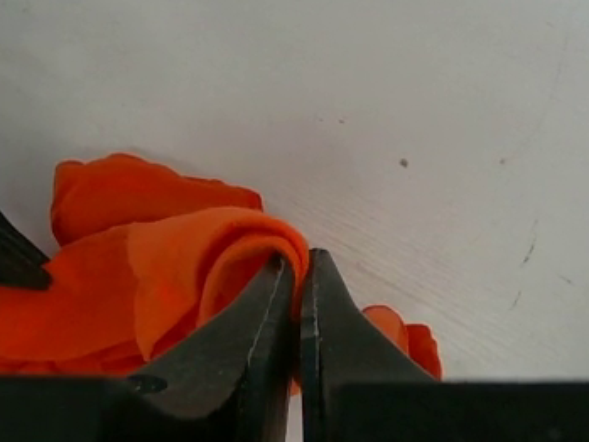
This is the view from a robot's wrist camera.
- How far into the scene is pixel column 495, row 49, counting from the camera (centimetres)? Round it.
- 49 cm.
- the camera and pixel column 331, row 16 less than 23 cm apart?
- No.
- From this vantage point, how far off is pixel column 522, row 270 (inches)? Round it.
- 19 in.
